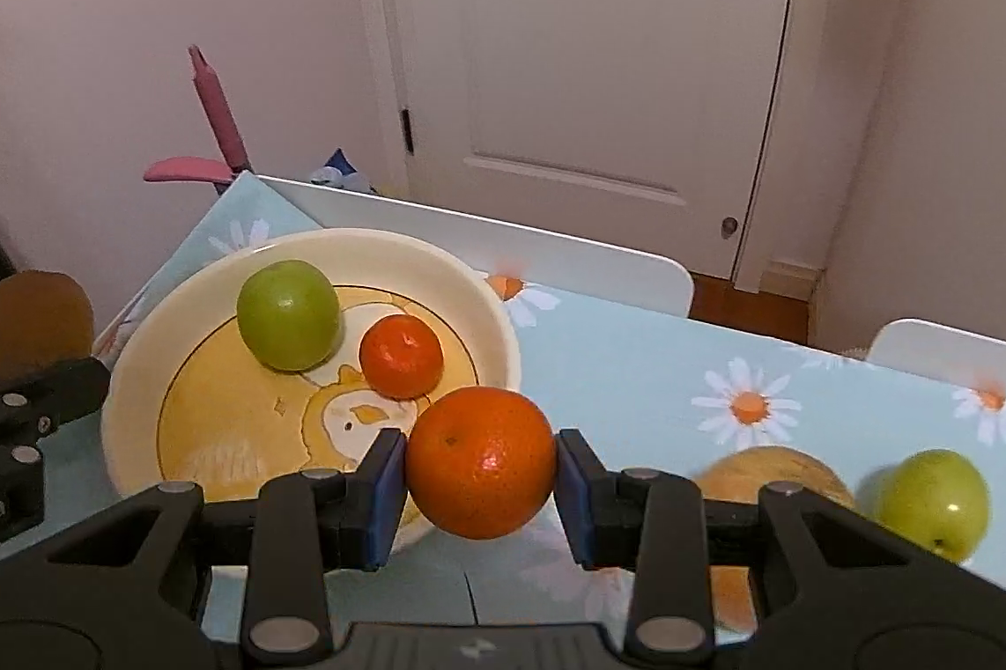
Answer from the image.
The tangerine at (x=400, y=353) is approximately 3.9 cm in width.
The real-world distance between the plate at (x=194, y=408) and the tangerine at (x=400, y=353) is approximately 11.6 cm.
In the real scene, the light blue daisy cloth at (x=669, y=393) and the small orange at (x=483, y=445) are separated by 20.9 cm, point to point.
